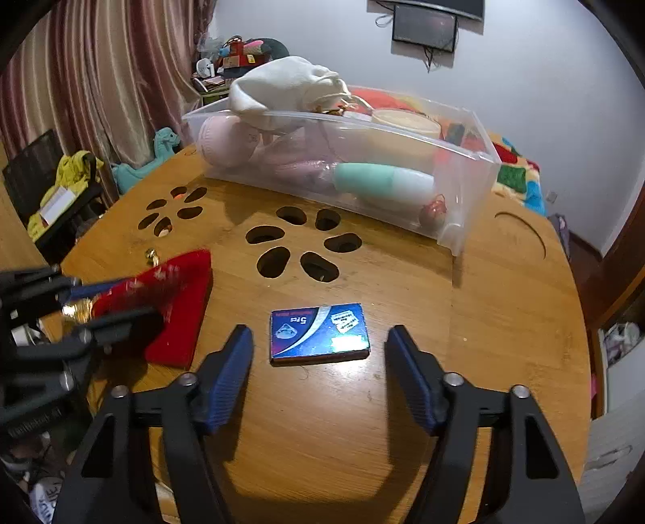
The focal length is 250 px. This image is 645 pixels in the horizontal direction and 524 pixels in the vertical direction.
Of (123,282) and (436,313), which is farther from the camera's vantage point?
(436,313)

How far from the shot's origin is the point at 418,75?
1167 mm

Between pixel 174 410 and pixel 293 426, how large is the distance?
58 millimetres

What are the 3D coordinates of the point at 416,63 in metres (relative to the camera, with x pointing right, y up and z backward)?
(0.637, 1.316, -1.104)

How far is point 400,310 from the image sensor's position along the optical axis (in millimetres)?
134

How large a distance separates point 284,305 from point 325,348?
0.122 feet

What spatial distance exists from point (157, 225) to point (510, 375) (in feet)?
0.95

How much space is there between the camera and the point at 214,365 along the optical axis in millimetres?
80

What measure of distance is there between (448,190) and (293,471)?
0.561 ft

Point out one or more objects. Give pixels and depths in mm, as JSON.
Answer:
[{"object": "small blue box", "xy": [318, 332], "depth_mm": 118}]

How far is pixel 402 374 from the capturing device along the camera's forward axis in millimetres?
94

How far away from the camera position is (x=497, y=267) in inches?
6.17

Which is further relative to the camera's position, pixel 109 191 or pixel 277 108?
pixel 109 191

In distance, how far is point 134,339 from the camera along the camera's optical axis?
0.10 meters

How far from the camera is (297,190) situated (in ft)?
0.64

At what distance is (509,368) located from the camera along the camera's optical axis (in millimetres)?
107

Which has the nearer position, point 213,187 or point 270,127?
point 270,127

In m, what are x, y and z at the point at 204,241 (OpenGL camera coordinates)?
(-0.083, 0.019, -0.171)
